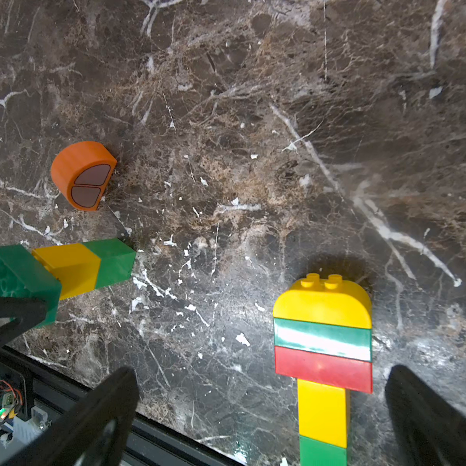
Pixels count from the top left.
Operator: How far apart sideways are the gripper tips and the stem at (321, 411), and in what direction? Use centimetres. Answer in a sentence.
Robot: Measured left/right from the fingertips, the stem at (321, 411) sits 3.9 centimetres right.
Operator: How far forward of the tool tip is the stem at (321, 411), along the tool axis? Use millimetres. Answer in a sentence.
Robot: For the fingertips to be even with the stem at (321, 411), the arm must advance 44 millimetres.
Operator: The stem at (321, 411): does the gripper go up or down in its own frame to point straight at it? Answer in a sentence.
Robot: In the gripper's own frame, the vertical direction toward the stem at (321, 411) is down.
